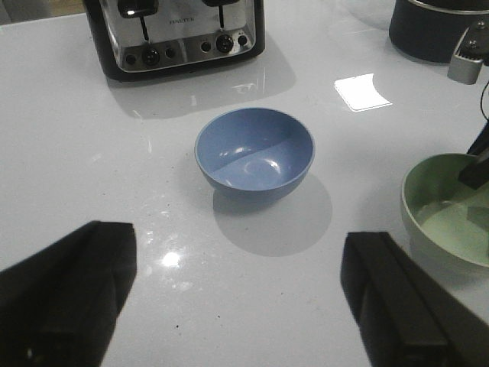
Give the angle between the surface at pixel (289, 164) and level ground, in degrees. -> 50°
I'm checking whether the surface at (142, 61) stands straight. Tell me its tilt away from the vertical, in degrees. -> 16°
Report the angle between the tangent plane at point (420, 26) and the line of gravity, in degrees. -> 2°
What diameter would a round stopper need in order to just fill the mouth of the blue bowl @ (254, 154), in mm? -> 130mm
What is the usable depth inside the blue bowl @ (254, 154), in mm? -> 52mm
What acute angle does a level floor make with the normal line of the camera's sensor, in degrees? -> 49°
